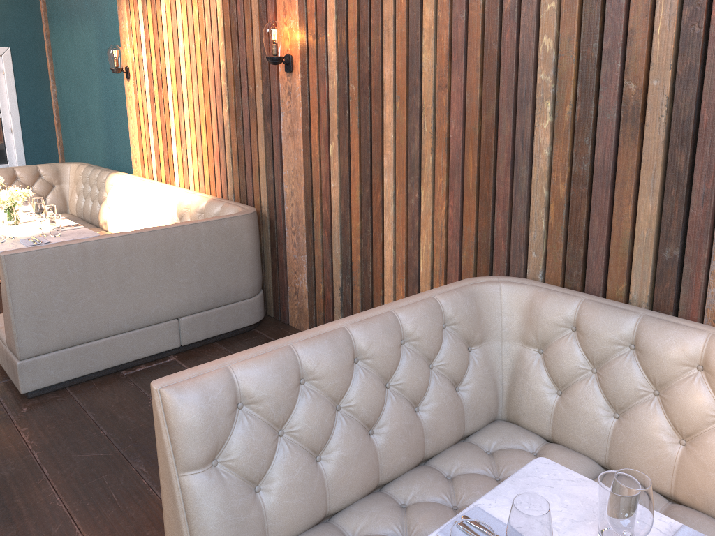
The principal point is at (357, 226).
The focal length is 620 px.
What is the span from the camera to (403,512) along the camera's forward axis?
6.91 feet

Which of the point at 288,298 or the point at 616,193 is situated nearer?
the point at 616,193

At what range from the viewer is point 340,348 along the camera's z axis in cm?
216

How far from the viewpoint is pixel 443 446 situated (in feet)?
7.99

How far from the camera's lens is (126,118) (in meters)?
6.39

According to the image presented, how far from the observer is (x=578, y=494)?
5.25 ft

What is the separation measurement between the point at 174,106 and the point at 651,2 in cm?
408

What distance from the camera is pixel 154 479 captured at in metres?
2.77

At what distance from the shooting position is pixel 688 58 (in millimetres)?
2187

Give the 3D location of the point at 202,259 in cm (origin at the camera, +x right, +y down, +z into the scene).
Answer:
(-102, 22, 404)

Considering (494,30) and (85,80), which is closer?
(494,30)

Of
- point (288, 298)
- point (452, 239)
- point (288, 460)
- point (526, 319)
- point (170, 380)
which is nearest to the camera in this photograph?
point (170, 380)

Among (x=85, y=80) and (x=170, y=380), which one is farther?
(x=85, y=80)

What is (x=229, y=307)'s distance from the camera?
4.24m

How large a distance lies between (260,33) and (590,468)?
10.7 ft

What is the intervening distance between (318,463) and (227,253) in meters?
2.29

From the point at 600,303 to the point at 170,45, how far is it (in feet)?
13.8

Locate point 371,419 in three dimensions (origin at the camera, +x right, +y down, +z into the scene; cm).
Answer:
(5, 69, 221)

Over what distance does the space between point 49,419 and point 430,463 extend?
211 cm

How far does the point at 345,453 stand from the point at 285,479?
240 mm

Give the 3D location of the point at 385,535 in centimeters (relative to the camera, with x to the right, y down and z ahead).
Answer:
(9, 100, 199)

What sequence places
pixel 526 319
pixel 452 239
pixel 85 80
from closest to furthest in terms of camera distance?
pixel 526 319 < pixel 452 239 < pixel 85 80

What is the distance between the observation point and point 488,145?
2901mm
